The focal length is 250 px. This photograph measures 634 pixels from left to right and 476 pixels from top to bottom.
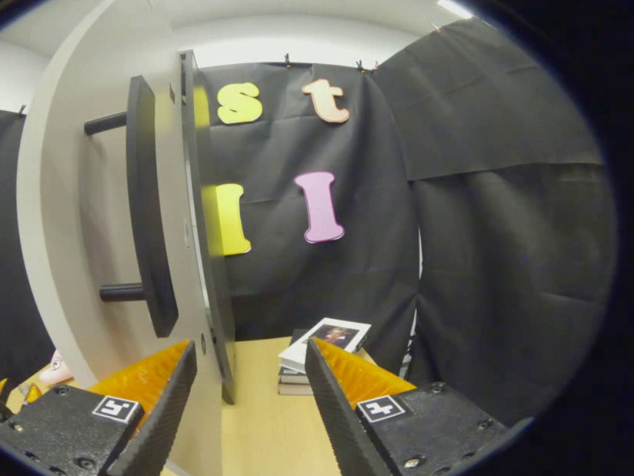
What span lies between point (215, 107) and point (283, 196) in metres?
0.537

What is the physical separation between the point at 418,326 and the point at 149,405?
1.205 meters

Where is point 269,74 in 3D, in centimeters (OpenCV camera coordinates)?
(-15.2, -87.7, 91.6)

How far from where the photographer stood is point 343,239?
0.984 m

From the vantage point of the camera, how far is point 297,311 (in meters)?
0.967

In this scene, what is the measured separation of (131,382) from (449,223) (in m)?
1.014

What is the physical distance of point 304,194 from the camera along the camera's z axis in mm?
945

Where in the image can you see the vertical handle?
(147, 204)

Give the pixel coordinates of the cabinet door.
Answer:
(92,219)

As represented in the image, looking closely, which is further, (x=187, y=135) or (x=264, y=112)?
(x=264, y=112)

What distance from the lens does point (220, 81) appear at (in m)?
0.860

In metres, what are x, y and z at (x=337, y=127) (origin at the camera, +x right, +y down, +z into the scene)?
(0.115, -0.528, 0.965)

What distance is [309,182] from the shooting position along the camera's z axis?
0.942 meters

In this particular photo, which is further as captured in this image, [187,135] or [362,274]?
[362,274]

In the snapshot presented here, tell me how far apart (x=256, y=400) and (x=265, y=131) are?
1.057 metres

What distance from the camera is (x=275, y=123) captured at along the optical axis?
3.013 ft

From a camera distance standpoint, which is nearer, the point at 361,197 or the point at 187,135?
the point at 187,135

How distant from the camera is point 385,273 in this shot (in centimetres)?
102.8

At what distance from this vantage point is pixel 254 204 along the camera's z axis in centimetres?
90.7
